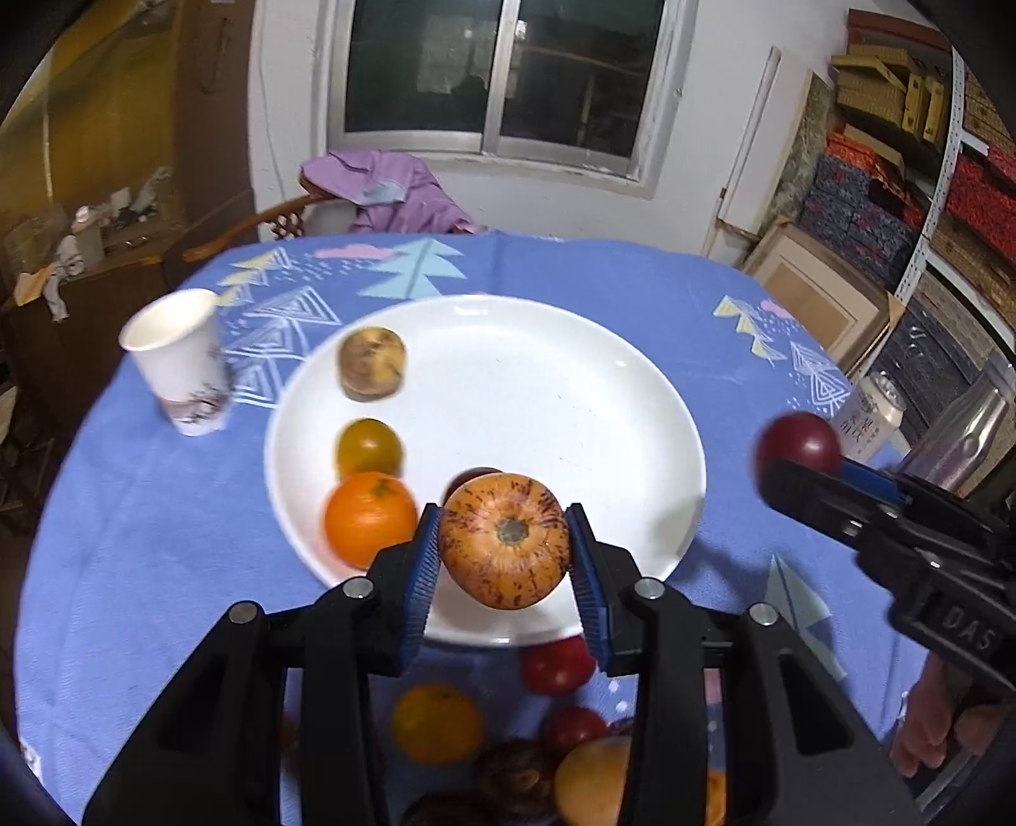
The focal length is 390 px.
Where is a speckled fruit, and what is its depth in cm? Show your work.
Position in the image: (502, 534)
Edges: (439, 548), (568, 534)
Size in the image = sqrt((568 - 439)^2 + (548 - 534)^2) = 130 px
True size ≈ 3.6 cm
Distance from the camera = focal length * true size / size in the image = 390 * 3.6 / 130 = 10.8 cm
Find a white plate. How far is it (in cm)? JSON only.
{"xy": [516, 385], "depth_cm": 27.9}
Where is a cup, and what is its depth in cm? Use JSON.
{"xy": [171, 339], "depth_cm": 16.1}
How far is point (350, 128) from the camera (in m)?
1.001
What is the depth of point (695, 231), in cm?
124.9
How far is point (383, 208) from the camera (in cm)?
83.9
